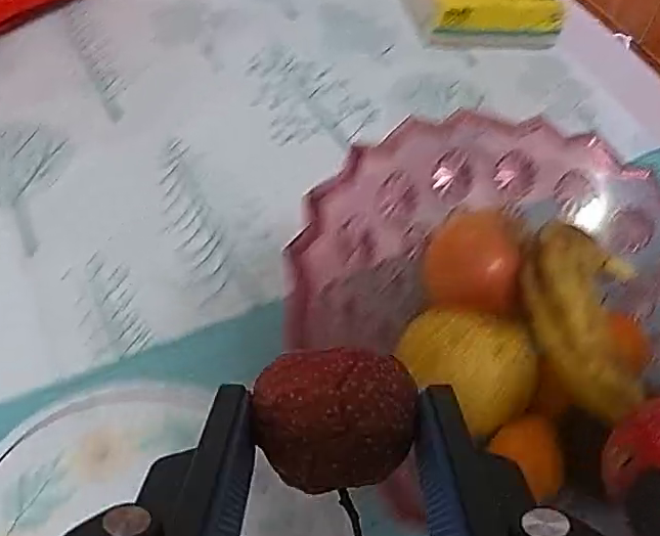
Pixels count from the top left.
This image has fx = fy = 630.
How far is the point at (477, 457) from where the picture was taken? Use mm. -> That's 95 mm.
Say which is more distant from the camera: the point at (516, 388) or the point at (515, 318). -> It's the point at (515, 318).
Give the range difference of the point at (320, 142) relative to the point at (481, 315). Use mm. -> Estimated 150 mm.
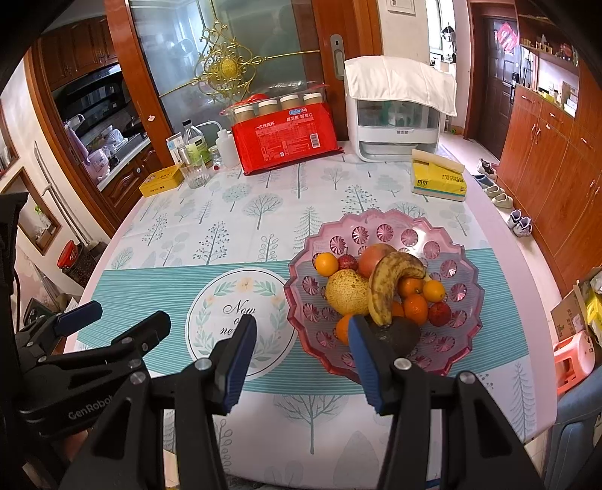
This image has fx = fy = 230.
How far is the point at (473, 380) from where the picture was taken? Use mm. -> That's 60 mm.
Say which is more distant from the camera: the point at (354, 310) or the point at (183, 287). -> It's the point at (183, 287).
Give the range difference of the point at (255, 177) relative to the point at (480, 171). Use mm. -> Estimated -1053 mm.
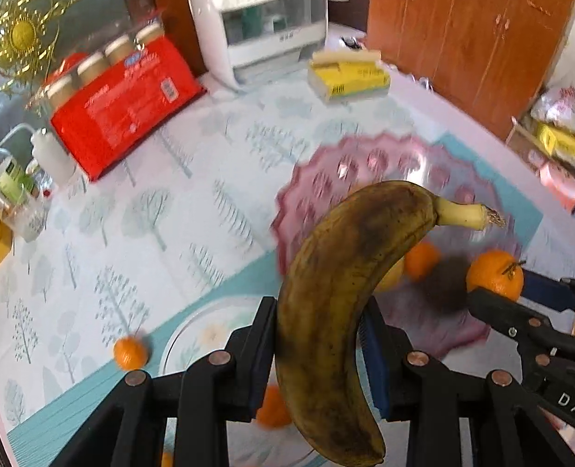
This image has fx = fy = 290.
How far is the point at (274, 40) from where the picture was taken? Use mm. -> That's 449 mm.
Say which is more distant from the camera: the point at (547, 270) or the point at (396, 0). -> It's the point at (396, 0).
